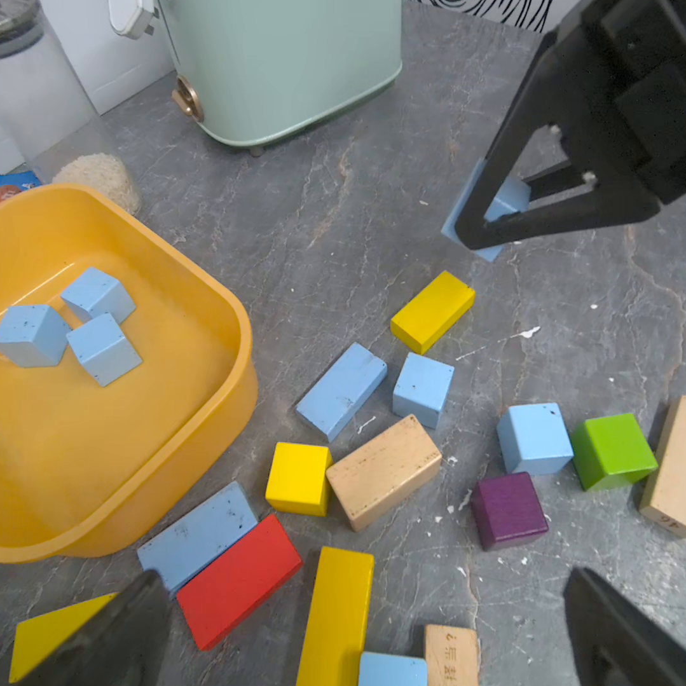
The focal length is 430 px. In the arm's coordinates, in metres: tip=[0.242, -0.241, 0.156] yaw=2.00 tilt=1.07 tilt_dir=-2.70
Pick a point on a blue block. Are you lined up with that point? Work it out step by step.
Blue block: pixel (391, 682)
Spot straight below the gripper: (375, 618)
Gap right in the picture ~ 0.008 m
Gap up in the picture ~ -0.023 m
Picture right, in the arm's axes = (cos(yaw), sin(yaw)) = (cos(2.00), sin(2.00)) = (-0.416, 0.909)
Picture up, in the arm's axes = (-sin(yaw), cos(yaw)) = (-0.909, -0.416)
Move = gap right * picture right + gap up * picture up = 0.008 * (-0.416, 0.909) + (-0.023) * (-0.909, -0.416) = (0.018, 0.017) m
New position = tip + move = (0.242, -0.241) + (0.018, 0.017) = (0.260, -0.224) m
Length of the move = sqrt(0.018**2 + 0.017**2) = 0.025 m
Lined up (within 0.02 m)? 0.025 >= 0.02, so no
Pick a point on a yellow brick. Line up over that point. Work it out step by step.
Yellow brick: pixel (335, 619)
Spot straight below the gripper: (375, 618)
Gap right in the picture ~ -0.019 m
Gap up in the picture ~ -0.001 m
Picture right, in the arm's axes = (cos(yaw), sin(yaw)) = (cos(2.00), sin(2.00)) = (-0.416, 0.909)
Picture up, in the arm's axes = (-sin(yaw), cos(yaw)) = (-0.909, -0.416)
Move = gap right * picture right + gap up * picture up = -0.019 * (-0.416, 0.909) + (-0.001) * (-0.909, -0.416) = (0.009, -0.017) m
New position = tip + move = (0.242, -0.241) + (0.009, -0.017) = (0.251, -0.258) m
Length of the move = sqrt(0.009**2 + (-0.017)**2) = 0.019 m
Lined up before moving (within 0.02 m)? 0.019 < 0.02, so yes
